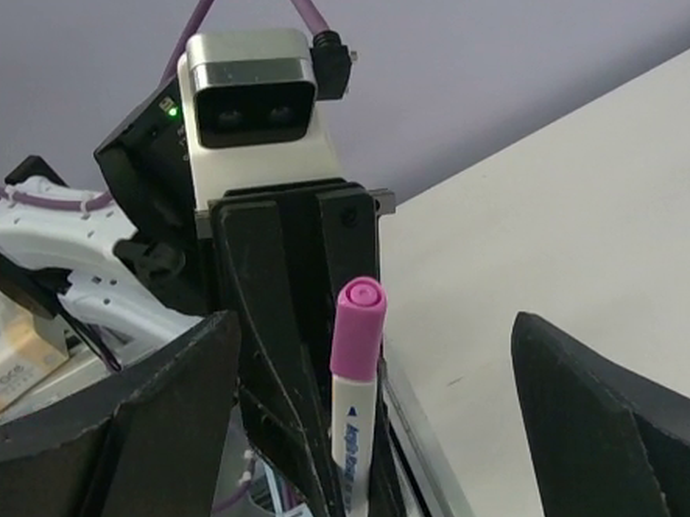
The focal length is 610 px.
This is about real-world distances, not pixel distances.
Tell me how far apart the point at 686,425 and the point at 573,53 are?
813 mm

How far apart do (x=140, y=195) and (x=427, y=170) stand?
0.585m

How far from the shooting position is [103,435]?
81 millimetres

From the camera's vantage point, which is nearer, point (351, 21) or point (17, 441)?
point (17, 441)

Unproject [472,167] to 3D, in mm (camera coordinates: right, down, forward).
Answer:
(172, -122, 809)

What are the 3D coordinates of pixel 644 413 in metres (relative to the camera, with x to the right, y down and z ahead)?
(0.041, 0.022, 0.082)

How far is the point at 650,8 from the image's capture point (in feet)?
2.552

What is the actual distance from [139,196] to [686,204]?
57.6 cm

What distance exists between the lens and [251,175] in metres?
0.239

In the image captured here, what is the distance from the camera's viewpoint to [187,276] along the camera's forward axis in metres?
0.352

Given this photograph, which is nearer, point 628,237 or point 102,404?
point 102,404

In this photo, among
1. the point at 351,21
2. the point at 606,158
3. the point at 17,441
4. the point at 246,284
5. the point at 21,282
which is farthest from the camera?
the point at 606,158

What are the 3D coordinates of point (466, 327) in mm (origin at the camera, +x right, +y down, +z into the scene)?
(130, 74, 648)

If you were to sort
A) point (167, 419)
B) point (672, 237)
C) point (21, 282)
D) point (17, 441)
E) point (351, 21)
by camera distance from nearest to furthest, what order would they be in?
point (17, 441)
point (167, 419)
point (21, 282)
point (672, 237)
point (351, 21)

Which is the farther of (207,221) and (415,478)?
(415,478)

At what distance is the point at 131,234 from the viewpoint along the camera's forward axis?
39.6 cm

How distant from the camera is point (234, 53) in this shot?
0.203 metres

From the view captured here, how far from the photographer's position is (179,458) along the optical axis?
10.8cm

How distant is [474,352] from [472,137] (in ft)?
1.104

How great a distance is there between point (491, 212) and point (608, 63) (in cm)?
29.1

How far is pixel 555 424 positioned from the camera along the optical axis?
111 millimetres

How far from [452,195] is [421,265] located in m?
0.117

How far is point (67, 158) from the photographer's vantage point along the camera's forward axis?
2.254ft
